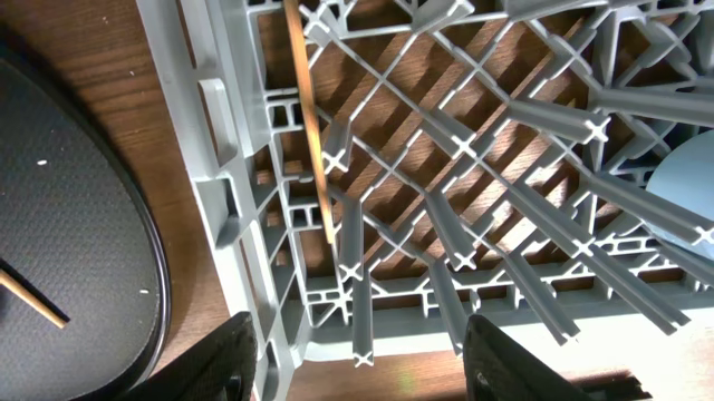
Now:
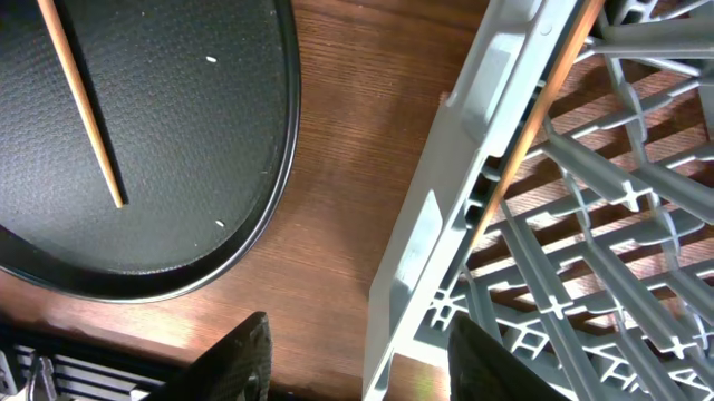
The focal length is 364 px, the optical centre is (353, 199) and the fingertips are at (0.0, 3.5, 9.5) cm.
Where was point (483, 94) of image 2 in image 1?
[223, 126]
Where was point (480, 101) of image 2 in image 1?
[224, 134]
